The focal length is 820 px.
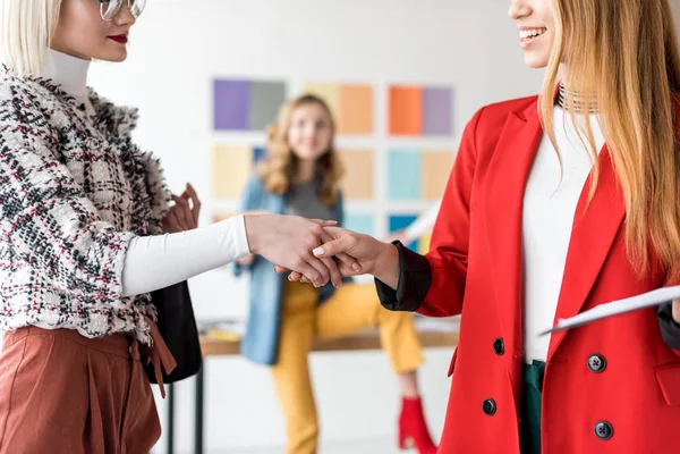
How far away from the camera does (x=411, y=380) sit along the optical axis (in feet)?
11.7

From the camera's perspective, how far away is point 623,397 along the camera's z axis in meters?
1.38

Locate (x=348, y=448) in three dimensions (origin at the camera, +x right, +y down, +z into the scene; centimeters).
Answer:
(5, 130, 482)

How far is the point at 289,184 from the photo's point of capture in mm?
3695

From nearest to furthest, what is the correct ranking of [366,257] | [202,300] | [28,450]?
[28,450], [366,257], [202,300]

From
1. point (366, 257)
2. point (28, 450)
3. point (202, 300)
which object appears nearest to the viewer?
point (28, 450)

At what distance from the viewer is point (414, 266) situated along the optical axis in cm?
158

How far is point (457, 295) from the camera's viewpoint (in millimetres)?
1652

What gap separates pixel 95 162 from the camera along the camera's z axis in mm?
1504

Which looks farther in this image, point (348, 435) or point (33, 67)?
point (348, 435)

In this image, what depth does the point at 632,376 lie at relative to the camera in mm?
1368

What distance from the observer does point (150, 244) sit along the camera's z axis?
4.63ft

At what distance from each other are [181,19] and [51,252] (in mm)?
3533

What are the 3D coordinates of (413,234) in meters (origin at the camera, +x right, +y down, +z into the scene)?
(0.36, 0.04, 4.08)

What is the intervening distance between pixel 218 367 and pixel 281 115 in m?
1.53

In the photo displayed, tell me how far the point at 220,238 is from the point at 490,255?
0.49m

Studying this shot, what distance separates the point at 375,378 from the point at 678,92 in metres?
3.60

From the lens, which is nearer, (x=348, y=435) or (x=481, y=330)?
(x=481, y=330)

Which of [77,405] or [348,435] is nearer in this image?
[77,405]

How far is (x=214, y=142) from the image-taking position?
4.71 metres

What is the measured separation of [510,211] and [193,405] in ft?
11.2

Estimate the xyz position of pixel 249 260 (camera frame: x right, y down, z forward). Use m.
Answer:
(-0.39, 0.15, 3.56)

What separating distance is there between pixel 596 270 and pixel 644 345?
146 mm
